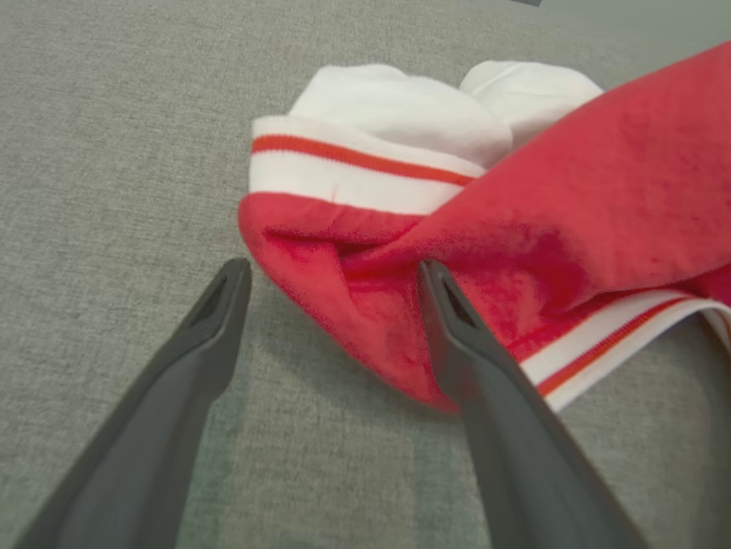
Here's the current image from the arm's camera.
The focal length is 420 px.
Between the garment at (x=626, y=188) and the surface at (x=296, y=71), how far is it? Tell me briefly.
About 13.7 cm.
Which is the far one, the garment at (x=626, y=188) or the surface at (x=296, y=71)? Tell me briefly.
I think the surface at (x=296, y=71).
Measured from the camera, is the surface at (x=59, y=115) farther than the surface at (x=406, y=269)? Answer yes or no.
yes
Has the surface at (x=49, y=262) got more than 23 cm of space between it and the camera? Answer yes or no.
no
